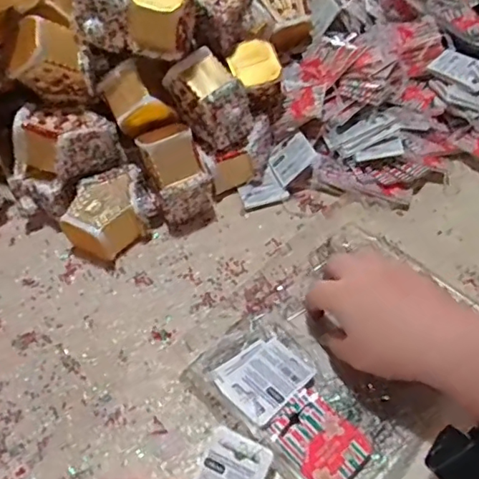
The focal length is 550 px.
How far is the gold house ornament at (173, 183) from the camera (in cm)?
49.9
